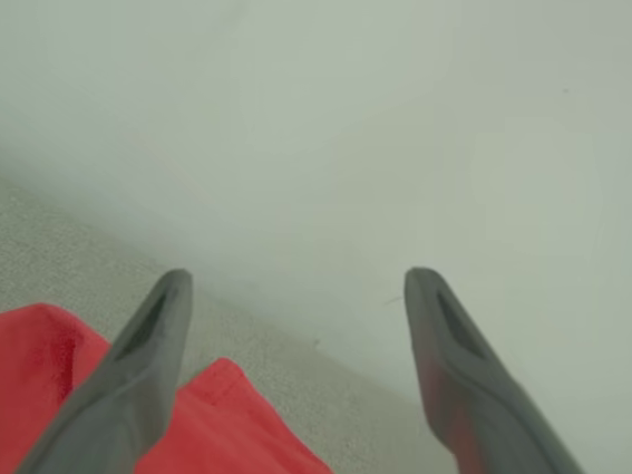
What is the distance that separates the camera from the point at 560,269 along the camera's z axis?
51.8cm

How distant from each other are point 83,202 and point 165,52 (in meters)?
0.16

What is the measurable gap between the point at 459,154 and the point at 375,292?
151mm

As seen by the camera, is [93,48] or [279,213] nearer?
[93,48]

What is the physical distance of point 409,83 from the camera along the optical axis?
1.461ft

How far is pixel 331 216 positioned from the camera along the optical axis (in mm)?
496

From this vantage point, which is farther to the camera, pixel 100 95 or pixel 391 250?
pixel 391 250

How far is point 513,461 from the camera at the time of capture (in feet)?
0.24

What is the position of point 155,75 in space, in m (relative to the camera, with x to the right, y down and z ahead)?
(-0.128, -0.129, 0.443)

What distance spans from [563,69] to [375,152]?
6.18 inches

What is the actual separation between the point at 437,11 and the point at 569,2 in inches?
3.80

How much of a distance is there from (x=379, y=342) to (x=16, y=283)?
0.37m

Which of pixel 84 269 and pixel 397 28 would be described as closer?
pixel 84 269

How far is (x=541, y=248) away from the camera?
50.8cm

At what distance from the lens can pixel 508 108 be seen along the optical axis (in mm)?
454

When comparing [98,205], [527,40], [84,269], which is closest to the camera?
[84,269]

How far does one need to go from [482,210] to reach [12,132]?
16.21 inches

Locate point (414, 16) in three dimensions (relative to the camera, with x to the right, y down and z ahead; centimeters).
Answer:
(7.3, -16.4, 42.4)

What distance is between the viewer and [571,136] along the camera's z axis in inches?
18.28

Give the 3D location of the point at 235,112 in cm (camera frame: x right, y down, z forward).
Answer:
(-6.5, -10.2, 45.6)

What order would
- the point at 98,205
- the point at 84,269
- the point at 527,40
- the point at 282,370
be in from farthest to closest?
1. the point at 98,205
2. the point at 527,40
3. the point at 282,370
4. the point at 84,269

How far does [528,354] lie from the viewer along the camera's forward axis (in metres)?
0.56

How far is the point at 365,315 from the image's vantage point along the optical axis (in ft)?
1.78
